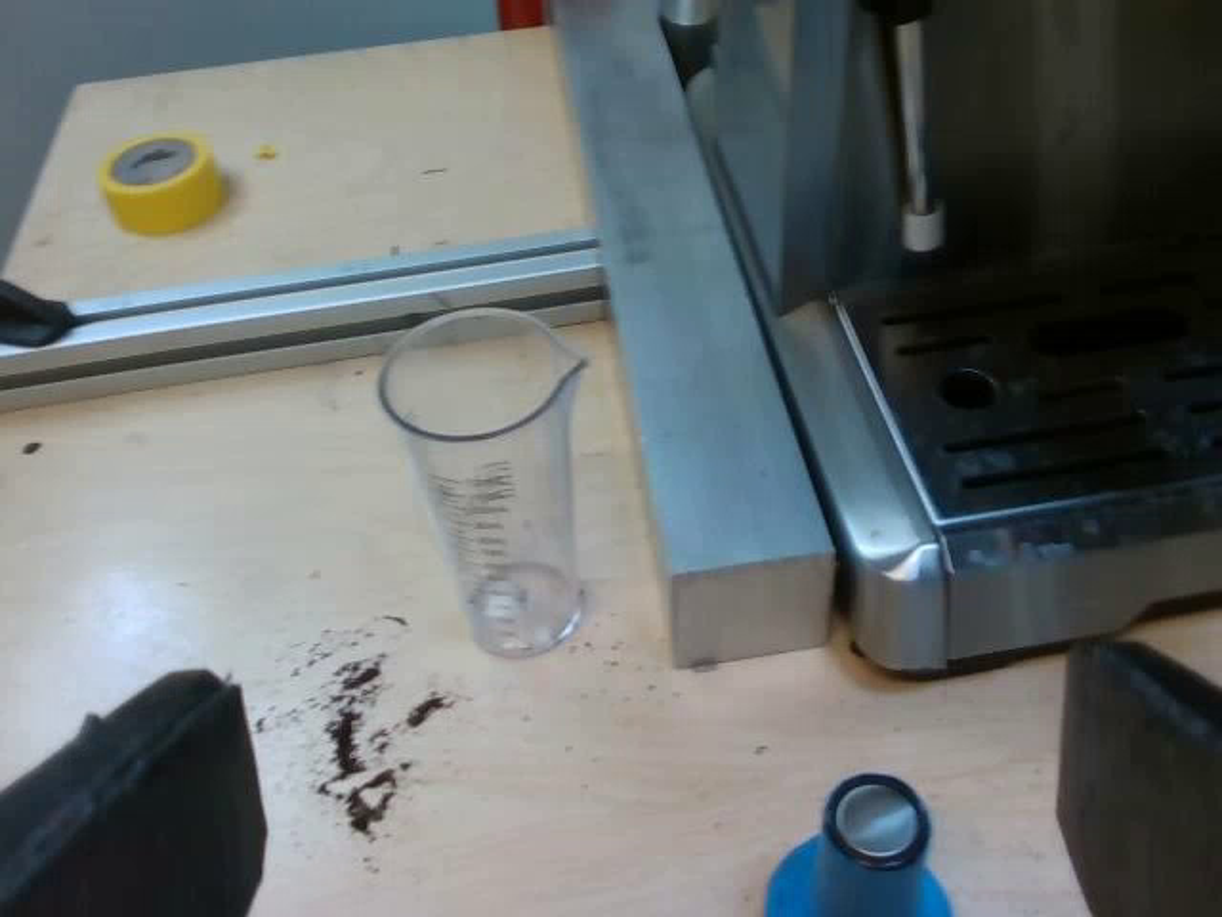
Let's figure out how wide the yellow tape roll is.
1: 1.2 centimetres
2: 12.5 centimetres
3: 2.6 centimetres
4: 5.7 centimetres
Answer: 4
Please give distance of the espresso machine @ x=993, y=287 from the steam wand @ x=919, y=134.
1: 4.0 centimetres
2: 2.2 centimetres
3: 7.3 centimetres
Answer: 3
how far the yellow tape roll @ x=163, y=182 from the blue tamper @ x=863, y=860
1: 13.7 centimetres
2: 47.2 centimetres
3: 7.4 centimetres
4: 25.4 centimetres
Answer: 2
